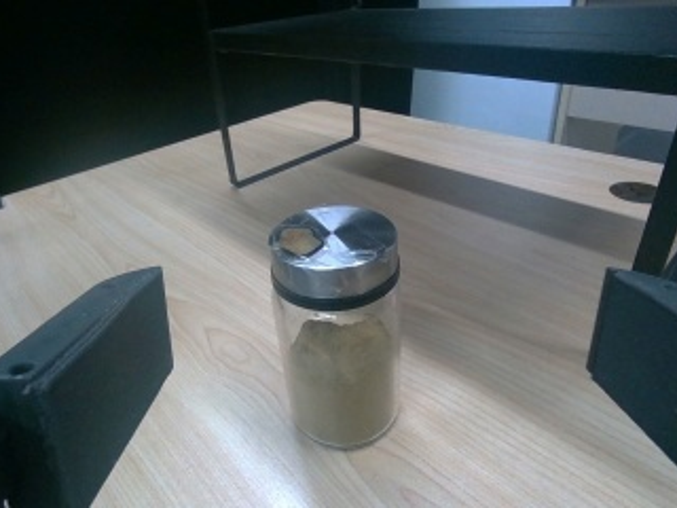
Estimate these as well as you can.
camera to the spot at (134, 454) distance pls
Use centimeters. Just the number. 28.9
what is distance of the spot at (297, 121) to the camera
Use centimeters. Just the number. 92.7
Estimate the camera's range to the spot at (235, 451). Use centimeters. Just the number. 28.6
